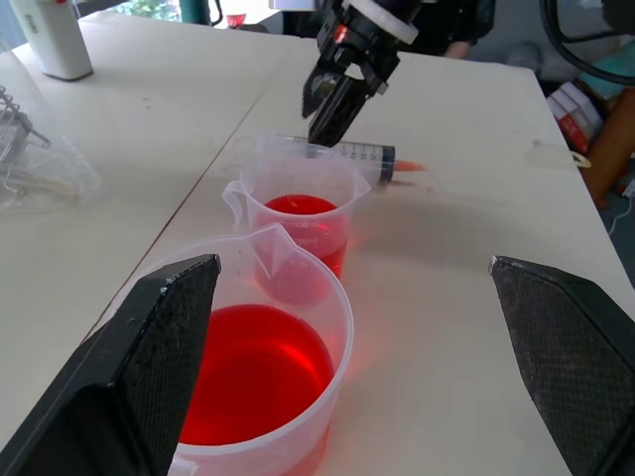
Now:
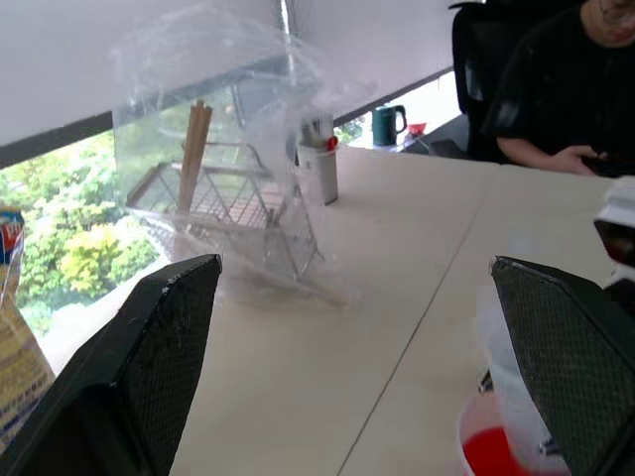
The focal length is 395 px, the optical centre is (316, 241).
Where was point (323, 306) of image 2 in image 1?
[46, 205]
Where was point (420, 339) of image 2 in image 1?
[176, 228]
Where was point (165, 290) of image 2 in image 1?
on the gripper
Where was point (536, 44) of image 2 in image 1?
out of view
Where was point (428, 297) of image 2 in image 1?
[193, 180]
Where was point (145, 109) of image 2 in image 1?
out of view
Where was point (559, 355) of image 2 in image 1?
on the gripper
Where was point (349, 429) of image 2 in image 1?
[60, 356]
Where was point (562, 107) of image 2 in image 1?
out of view
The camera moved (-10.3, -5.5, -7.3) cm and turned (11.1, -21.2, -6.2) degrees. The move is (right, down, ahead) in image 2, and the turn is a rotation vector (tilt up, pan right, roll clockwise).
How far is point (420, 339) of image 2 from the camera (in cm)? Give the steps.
Same point in image 1: (176, 228)
Lens distortion: small
With the camera's turn undone = (176, 228) rotated by (-11.1, 21.2, 6.2) degrees = (325, 298)
Shift in x = 325 - 420 = -95 px
Pixels from centre = 325 - 316 = 9 px
Depth = (focal length · move right - pixels from centre · move ahead) / shift = (395 · (-10.3) - 9 · (-7.3)) / (-95) = (-4068.5 - (-65.7)) / (-95) = -4002.8 / (-95) = 42.1 cm
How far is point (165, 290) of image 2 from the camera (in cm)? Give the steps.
Same point in image 1: it moves with the camera, so can't triangulate
Estimated depth ≈ 7.2 cm
